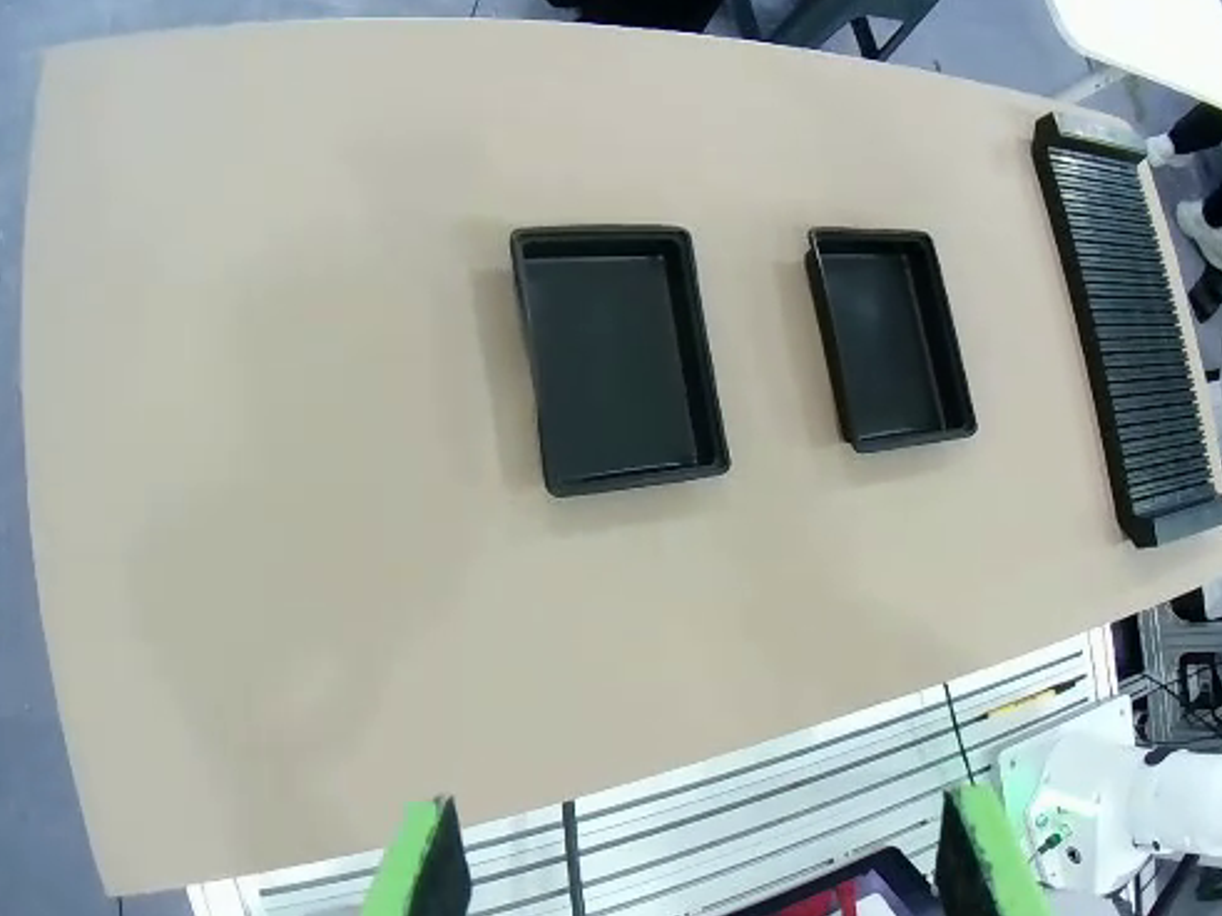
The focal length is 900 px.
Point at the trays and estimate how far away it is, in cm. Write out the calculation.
Pixel: (620, 362)
Edge pixels: (531, 366), (708, 340)
Span in pixels = sqrt((708 - 531)**2 + (366 - 340)**2) = 179 px
Real span ~ 13.1 cm
Distance = focal length * real span / span in pixels = 900 * 13.1 / 179 = 65.9 cm
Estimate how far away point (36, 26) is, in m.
1.097
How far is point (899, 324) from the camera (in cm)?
77.0
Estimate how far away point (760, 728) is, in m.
0.671
